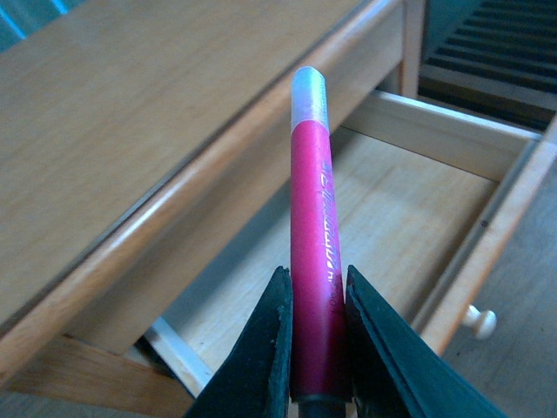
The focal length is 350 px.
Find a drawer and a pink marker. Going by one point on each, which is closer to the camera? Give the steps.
Drawer: at (436, 183), depth ≈ 38.7 cm
Pink marker: at (319, 379), depth ≈ 7.8 cm
Comparison: 7.8 < 38.7
Closer: pink marker
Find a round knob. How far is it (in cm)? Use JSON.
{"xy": [482, 322], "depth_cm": 25.9}
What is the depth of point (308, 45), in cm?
25.6
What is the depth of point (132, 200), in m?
0.208
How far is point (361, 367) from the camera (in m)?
0.075
